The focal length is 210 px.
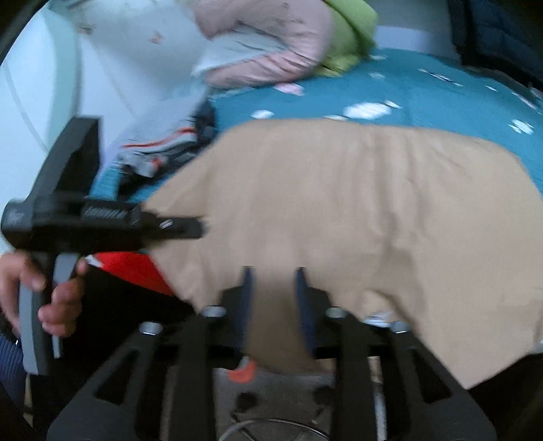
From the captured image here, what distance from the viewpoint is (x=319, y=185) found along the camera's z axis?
0.581 ft

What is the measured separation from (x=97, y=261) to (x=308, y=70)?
32.20 inches

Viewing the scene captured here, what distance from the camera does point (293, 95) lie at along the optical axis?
48.6 cm

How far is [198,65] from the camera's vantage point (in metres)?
0.577

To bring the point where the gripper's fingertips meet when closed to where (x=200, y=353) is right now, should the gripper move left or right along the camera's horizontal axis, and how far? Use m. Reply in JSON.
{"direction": "left", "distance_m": 0.024}

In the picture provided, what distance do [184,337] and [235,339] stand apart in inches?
0.75

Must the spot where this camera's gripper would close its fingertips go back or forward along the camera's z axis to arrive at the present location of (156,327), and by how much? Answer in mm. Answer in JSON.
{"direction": "back", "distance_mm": 63}

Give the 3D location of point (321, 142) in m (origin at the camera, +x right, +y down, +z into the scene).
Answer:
(0.052, -0.081, 0.203)

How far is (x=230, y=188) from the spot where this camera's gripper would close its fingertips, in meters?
0.108

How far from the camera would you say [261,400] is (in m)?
0.439

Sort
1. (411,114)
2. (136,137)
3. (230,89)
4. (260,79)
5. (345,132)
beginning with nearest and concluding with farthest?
(345,132) < (411,114) < (136,137) < (260,79) < (230,89)

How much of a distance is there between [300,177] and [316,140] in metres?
0.055

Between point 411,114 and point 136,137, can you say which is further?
point 136,137

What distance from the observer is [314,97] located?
447 mm

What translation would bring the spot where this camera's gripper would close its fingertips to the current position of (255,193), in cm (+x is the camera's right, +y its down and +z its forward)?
(-1.6, -6.2, 6.1)

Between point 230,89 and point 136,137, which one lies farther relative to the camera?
point 230,89

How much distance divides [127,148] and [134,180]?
77mm

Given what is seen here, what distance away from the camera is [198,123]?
0.404 meters

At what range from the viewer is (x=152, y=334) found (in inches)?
2.42

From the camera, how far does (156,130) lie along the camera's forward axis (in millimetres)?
397

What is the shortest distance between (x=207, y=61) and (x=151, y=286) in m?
0.791

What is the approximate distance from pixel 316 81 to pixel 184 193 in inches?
21.48

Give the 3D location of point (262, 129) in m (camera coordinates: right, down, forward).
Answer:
(-0.011, -0.112, 0.238)

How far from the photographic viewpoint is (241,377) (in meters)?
0.446

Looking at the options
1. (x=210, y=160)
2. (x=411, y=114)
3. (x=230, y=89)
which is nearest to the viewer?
(x=210, y=160)

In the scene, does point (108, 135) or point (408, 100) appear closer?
point (408, 100)

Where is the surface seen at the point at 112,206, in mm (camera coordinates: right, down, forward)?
(-99, -9, 103)
